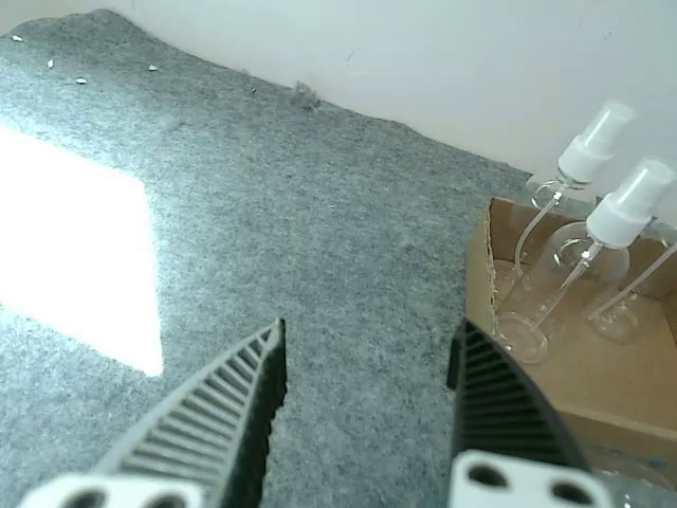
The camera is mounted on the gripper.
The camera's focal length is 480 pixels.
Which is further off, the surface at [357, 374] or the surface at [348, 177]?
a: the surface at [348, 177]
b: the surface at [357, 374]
a: the surface at [348, 177]
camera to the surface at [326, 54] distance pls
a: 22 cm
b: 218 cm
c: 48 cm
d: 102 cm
c: 48 cm
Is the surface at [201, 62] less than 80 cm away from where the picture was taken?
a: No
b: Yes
b: Yes
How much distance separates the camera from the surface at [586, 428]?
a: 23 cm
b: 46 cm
a: 23 cm
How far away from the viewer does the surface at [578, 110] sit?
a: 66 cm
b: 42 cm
b: 42 cm
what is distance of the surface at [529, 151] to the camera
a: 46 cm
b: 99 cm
a: 46 cm
